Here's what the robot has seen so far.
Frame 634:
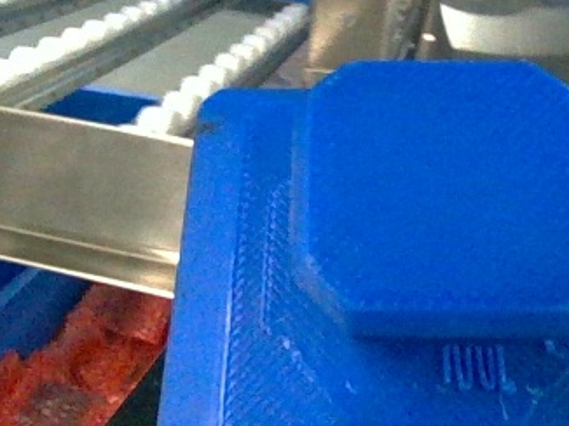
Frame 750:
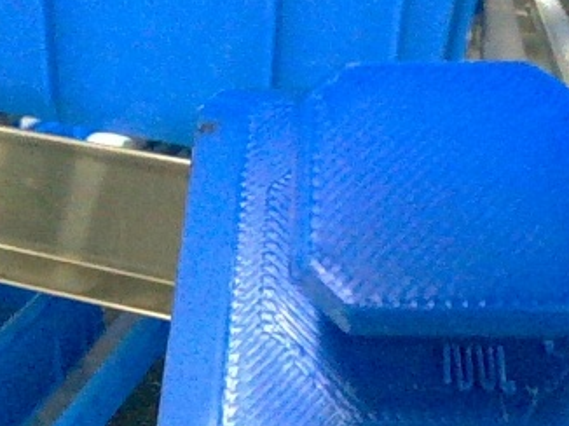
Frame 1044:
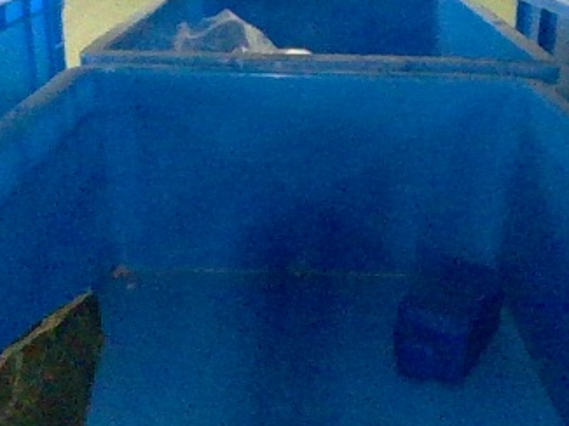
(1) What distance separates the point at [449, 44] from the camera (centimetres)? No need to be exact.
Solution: 81 cm.
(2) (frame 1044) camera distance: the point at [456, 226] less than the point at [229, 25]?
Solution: Yes.
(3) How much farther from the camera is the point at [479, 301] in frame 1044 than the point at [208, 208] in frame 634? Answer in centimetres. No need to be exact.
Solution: 35 cm.
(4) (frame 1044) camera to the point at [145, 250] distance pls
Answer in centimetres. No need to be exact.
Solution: 53 cm.
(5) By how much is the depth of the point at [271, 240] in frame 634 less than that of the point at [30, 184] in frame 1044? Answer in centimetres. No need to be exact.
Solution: 32 cm.
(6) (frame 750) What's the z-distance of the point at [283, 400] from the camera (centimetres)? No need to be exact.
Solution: 6 cm.
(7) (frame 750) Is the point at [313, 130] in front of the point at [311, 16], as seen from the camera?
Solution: Yes.
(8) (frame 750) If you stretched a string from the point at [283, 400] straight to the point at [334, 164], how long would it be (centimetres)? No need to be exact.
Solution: 2 cm.
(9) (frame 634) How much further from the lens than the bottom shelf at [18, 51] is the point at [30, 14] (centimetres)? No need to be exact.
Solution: 23 cm.
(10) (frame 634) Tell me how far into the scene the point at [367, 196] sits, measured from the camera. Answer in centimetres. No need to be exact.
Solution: 6 cm.
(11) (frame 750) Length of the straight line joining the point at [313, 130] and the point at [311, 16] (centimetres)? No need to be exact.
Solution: 31 cm.
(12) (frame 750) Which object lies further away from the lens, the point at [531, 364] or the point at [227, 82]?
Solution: The point at [227, 82].
